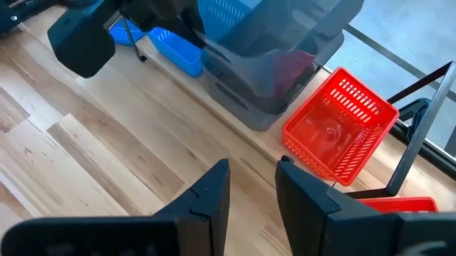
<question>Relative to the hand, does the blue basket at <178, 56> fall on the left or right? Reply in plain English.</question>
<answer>Compared with the jaws, the blue basket at <178, 56> is off to the left.</answer>
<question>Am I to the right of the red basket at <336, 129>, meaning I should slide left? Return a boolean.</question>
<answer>false</answer>
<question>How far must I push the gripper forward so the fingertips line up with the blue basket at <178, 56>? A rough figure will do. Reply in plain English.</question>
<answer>Measured along the approach axis, the fingertips are short of the blue basket at <178, 56> by 26 centimeters.</answer>
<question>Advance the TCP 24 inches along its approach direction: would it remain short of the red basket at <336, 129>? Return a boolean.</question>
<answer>false</answer>
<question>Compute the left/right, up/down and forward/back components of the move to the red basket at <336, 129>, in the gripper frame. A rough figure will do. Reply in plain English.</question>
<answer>The hand-frame displacement from the fingertips to the red basket at <336, 129> is 17 centimeters to the right, 8 centimeters down and 28 centimeters forward.</answer>
